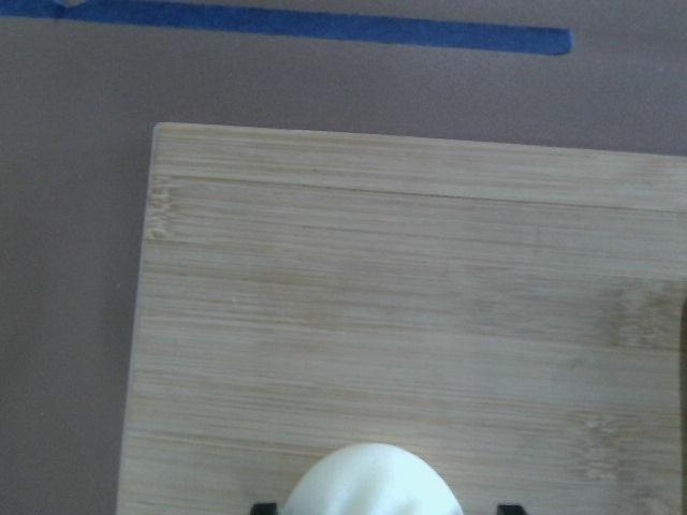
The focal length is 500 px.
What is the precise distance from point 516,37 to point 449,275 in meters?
0.10

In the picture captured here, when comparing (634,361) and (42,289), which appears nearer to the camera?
(634,361)

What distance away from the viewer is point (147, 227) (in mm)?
172

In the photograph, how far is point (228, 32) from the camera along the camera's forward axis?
0.19 meters

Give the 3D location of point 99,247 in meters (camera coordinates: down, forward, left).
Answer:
(-0.003, 0.189, 0.093)

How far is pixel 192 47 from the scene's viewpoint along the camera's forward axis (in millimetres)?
191

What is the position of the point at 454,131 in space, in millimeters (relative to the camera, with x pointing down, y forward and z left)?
(-47, 186, -41)

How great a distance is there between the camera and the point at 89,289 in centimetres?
18.8

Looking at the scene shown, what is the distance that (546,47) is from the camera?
18.6 centimetres

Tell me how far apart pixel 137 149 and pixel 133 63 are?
3.4 cm

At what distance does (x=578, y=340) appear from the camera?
0.16 meters

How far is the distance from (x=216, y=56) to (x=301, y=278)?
0.307ft

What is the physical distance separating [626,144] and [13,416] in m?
0.25

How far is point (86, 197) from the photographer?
0.19 meters

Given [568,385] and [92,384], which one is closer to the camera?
[568,385]

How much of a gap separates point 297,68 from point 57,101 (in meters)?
0.09

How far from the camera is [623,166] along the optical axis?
0.17 m

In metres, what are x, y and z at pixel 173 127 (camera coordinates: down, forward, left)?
(-0.045, 0.174, 0.060)

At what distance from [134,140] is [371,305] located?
4.36 inches

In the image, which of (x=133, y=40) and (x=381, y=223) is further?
(x=133, y=40)

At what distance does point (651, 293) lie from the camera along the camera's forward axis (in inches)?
6.46
